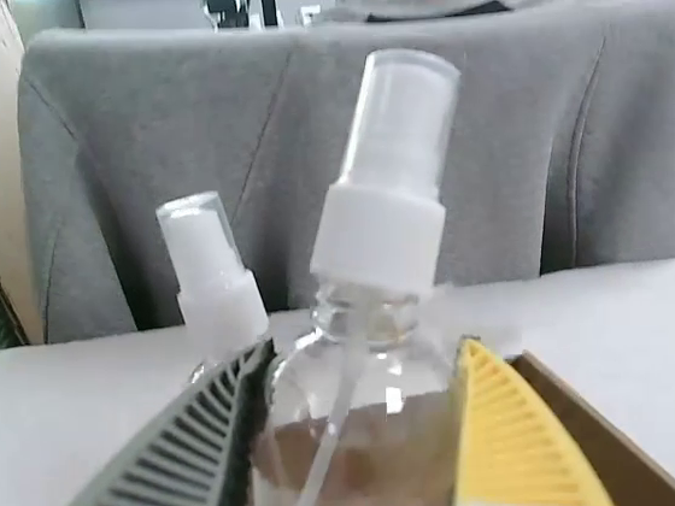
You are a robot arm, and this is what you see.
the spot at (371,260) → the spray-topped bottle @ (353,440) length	3.4 centimetres
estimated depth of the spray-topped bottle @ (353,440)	10.2 centimetres
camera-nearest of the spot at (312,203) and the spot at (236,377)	the spot at (236,377)
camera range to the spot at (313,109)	32.6 centimetres
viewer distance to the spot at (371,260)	10.0 centimetres
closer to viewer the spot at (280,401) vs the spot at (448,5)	the spot at (280,401)
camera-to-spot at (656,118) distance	39.0 centimetres
